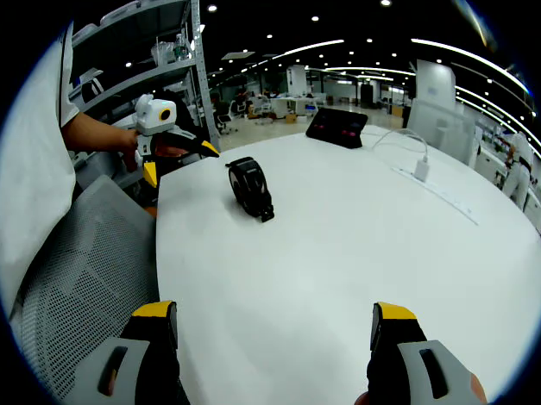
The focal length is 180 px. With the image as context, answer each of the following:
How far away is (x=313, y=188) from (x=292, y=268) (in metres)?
0.190

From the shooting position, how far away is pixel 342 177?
0.386 metres

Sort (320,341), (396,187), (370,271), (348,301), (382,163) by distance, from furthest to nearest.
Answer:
1. (382,163)
2. (396,187)
3. (370,271)
4. (348,301)
5. (320,341)

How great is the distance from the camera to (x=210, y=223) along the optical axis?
29.3 centimetres

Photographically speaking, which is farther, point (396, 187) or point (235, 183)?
point (396, 187)

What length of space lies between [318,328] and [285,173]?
332mm

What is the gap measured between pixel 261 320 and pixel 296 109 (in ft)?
14.338

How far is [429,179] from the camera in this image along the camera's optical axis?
1.188 feet

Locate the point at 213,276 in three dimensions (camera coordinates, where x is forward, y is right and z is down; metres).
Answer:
(0.209, -0.072, 0.092)

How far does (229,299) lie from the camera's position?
18.1 centimetres

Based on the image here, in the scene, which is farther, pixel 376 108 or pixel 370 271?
pixel 376 108

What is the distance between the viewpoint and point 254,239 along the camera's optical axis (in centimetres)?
25.6

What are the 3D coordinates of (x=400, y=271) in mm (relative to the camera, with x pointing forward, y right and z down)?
(180, 169, 87)

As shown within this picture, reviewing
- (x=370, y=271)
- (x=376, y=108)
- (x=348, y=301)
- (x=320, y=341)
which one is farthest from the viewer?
(x=376, y=108)

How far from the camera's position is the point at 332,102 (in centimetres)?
459.9

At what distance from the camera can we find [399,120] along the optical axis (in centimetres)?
370.9

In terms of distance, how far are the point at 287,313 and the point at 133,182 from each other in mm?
1116

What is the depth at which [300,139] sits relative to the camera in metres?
0.642

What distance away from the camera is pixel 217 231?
0.277 metres

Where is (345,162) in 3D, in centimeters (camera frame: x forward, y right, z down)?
(45.0, 19.9, -10.9)

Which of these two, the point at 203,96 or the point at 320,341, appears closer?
the point at 320,341

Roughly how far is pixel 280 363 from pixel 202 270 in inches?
5.96

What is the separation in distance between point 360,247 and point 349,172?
0.230 meters
